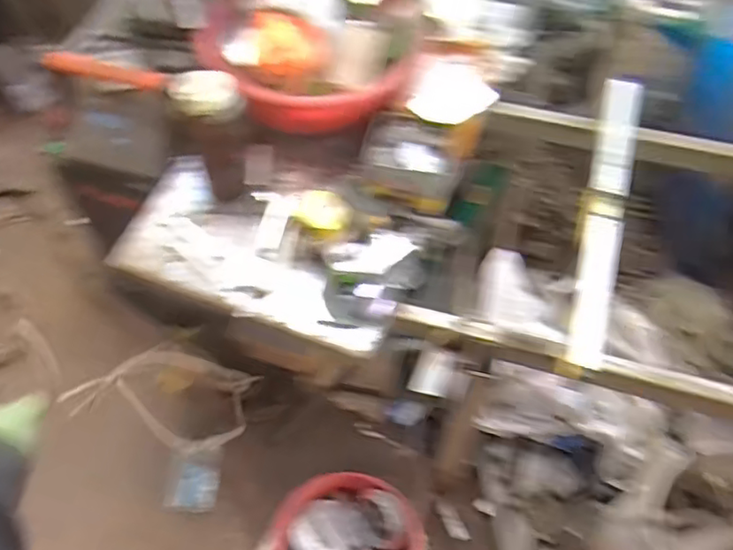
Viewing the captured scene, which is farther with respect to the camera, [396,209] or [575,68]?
[575,68]

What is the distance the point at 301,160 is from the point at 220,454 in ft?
2.221

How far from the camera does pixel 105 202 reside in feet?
4.070

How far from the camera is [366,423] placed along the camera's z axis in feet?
4.672

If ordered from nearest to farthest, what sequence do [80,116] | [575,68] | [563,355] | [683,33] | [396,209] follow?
[563,355], [396,209], [80,116], [683,33], [575,68]

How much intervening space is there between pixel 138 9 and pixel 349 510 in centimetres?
99.4

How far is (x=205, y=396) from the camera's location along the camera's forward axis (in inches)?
48.86

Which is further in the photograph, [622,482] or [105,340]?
[105,340]

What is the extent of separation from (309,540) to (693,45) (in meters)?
1.197

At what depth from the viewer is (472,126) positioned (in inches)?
40.56

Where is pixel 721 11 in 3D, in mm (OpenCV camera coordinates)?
(649, -482, 1255)

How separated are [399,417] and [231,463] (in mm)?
386

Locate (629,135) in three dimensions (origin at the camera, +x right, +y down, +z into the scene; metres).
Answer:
(0.407, -0.215, 1.042)

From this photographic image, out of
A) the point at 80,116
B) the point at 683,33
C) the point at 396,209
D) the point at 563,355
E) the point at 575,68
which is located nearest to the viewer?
the point at 563,355

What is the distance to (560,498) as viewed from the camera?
1.305 m

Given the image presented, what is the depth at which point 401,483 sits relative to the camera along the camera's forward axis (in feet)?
4.373

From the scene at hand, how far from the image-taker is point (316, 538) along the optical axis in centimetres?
117.3

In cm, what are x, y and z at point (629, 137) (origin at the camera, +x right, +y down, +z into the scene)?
(40.7, -21.1, 103.8)

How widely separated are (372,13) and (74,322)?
45.33 inches

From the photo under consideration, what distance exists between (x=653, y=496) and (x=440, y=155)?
0.653 m

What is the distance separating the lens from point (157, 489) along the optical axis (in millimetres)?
1262

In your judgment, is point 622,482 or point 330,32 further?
point 622,482

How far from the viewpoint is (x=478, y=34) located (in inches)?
46.88
